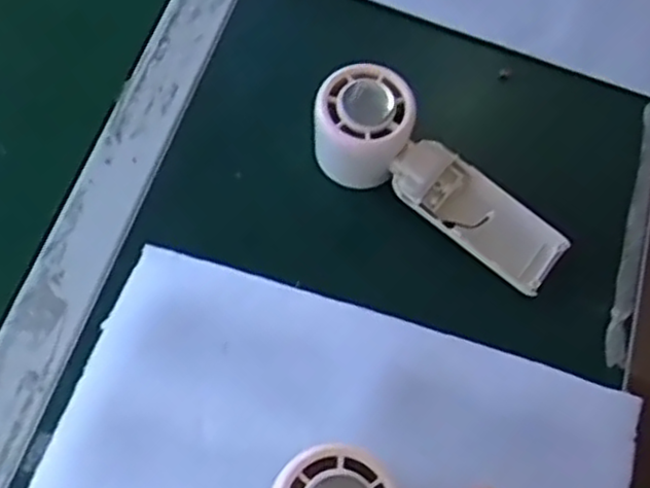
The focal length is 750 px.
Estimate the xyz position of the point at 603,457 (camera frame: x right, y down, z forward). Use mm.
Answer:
(143, 110, 378)

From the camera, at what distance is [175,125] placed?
47.5 centimetres

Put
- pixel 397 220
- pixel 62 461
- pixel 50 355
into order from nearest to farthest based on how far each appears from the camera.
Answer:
pixel 62 461 → pixel 50 355 → pixel 397 220

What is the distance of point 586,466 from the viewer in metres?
0.378

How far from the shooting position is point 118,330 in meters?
0.394

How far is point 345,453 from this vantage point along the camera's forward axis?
12.52 inches

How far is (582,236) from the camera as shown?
1.509ft

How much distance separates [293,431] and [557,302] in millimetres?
188

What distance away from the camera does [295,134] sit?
48.7cm

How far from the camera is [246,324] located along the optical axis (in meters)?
0.396

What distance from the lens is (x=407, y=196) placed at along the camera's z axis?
16.91 inches

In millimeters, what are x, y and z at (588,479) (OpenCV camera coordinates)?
(135, 120, 375)

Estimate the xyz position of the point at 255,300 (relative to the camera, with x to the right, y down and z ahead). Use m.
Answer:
(-0.037, 0.030, 0.402)

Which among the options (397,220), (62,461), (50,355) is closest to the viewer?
(62,461)

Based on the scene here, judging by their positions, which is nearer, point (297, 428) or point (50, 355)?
point (297, 428)

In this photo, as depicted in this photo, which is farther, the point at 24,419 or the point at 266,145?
the point at 266,145

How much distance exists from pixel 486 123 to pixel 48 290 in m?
0.288

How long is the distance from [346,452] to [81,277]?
0.200 m

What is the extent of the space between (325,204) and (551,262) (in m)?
0.143

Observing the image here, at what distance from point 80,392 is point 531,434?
231mm

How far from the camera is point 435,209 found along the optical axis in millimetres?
433

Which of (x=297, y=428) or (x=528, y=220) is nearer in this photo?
(x=297, y=428)
